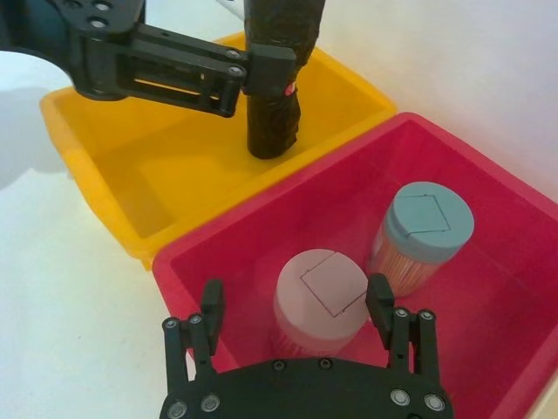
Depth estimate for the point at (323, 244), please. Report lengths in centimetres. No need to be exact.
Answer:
The point at (323, 244) sits about 29 centimetres away.
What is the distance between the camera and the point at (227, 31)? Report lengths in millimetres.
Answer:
Estimated at 455 millimetres.
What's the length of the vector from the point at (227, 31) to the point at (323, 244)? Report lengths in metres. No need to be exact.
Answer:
Estimated: 0.33 metres.
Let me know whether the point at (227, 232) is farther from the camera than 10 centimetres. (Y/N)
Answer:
Y
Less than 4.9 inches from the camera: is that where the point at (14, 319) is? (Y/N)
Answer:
N
